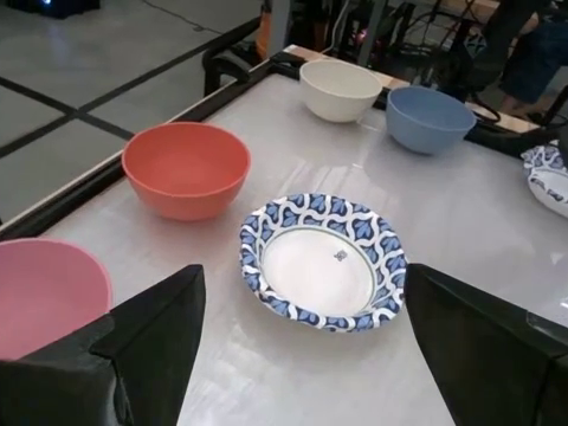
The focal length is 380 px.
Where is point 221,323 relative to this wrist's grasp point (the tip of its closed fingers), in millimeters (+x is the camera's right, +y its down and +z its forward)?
(-68, 91, 271)

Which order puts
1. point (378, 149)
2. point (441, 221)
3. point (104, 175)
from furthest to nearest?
point (378, 149) → point (441, 221) → point (104, 175)

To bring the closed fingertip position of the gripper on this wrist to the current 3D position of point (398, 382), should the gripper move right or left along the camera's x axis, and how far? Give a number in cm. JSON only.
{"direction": "right", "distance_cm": 10.4}

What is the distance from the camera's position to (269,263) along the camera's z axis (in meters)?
0.43

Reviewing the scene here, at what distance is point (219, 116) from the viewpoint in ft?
2.23

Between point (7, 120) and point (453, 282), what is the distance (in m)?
2.66

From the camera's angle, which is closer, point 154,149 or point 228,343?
point 228,343

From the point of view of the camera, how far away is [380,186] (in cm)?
61.2

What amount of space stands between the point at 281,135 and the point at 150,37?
3271mm

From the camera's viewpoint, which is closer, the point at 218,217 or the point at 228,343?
the point at 228,343

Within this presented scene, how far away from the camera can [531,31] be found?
1.92 m

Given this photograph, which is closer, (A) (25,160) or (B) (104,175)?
(B) (104,175)

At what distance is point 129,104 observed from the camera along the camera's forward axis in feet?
8.11

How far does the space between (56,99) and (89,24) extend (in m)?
1.42

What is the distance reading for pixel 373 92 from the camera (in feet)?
2.51

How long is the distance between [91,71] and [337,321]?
297.3 centimetres

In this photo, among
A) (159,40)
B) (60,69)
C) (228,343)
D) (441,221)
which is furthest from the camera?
(159,40)

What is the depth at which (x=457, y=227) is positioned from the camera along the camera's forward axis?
0.57 metres

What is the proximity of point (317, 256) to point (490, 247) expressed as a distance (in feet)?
0.87

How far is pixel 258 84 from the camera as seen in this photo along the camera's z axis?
2.658 feet

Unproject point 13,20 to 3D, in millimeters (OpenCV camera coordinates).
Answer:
(-2268, -1614, 3107)

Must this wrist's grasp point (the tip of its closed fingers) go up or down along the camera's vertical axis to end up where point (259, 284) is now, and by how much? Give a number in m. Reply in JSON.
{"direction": "down", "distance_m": 0.049}

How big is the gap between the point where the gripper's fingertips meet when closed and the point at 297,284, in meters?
0.32

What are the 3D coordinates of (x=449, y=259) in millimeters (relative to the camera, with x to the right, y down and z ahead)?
(217, 62, 512)

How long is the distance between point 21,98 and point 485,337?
2875mm

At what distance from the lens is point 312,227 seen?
1.568 feet

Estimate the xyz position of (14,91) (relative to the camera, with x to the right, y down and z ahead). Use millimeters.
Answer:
(-1708, -770, 2350)
